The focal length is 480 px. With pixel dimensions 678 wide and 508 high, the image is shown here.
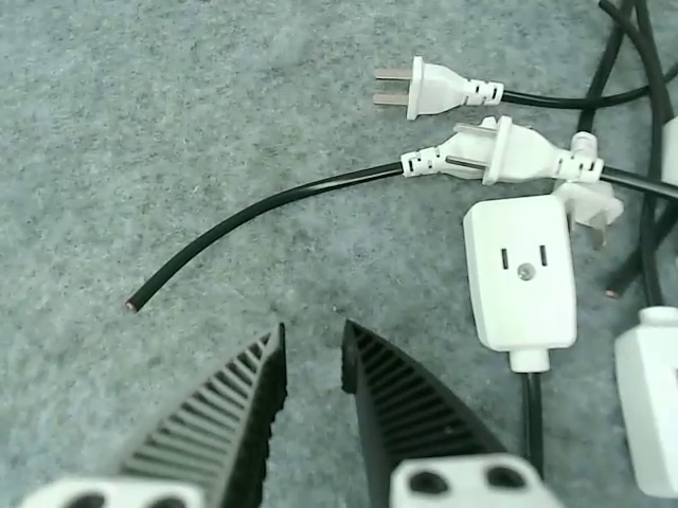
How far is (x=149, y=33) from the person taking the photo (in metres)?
0.254

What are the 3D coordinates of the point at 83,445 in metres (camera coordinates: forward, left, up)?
(0.172, 0.091, -0.068)

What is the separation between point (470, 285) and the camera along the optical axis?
0.534ft

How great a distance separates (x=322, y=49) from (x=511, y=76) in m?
0.090

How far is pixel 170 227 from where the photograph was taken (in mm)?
205

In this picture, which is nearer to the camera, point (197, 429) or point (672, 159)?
point (197, 429)

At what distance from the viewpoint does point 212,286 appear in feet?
0.626

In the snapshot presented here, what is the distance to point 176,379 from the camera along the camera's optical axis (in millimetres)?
178

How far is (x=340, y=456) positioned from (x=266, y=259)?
79 mm

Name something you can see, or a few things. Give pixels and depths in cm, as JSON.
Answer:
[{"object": "socket", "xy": [523, 274], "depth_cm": 15.5}]

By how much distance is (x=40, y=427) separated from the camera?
0.177 m

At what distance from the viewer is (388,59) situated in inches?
8.97

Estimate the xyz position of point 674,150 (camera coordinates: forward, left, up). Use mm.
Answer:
(169, -119, 37)

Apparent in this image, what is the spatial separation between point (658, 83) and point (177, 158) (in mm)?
207

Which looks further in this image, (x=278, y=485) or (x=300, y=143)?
(x=300, y=143)

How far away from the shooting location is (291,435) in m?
0.165

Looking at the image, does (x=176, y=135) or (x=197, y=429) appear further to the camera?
(x=176, y=135)

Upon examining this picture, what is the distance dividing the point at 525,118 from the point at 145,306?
17.7cm
